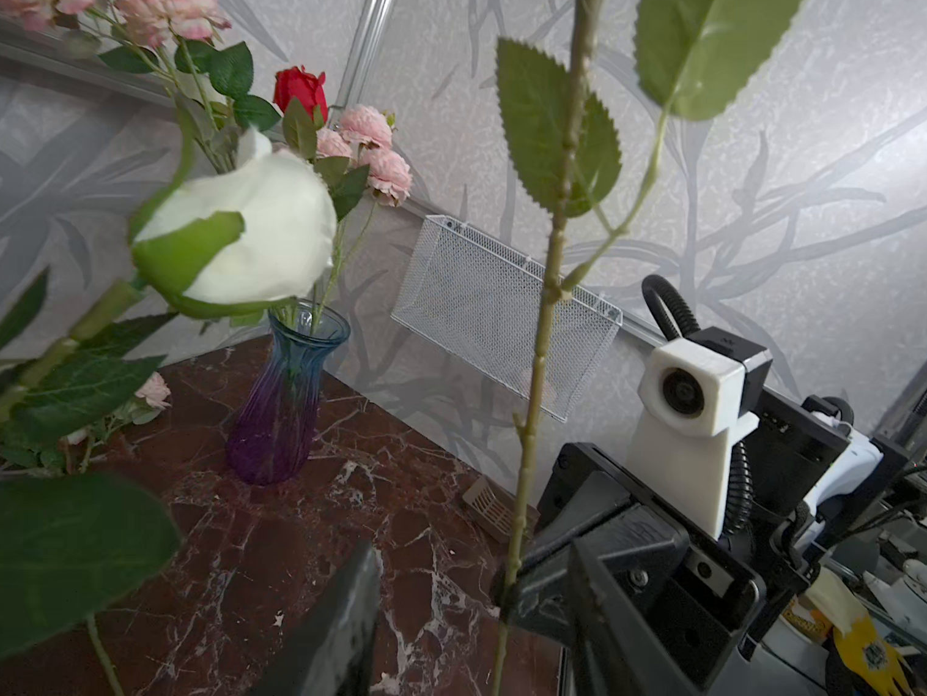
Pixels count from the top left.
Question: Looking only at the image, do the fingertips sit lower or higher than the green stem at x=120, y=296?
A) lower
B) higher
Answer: A

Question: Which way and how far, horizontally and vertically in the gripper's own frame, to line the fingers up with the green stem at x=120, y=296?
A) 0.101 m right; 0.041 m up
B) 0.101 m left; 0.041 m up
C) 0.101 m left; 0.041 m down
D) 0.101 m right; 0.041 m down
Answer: B

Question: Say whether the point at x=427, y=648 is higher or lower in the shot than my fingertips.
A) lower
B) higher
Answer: A

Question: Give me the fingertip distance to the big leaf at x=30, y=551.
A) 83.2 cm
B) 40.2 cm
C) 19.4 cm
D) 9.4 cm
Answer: D

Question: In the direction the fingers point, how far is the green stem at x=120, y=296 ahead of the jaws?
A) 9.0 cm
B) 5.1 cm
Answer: B

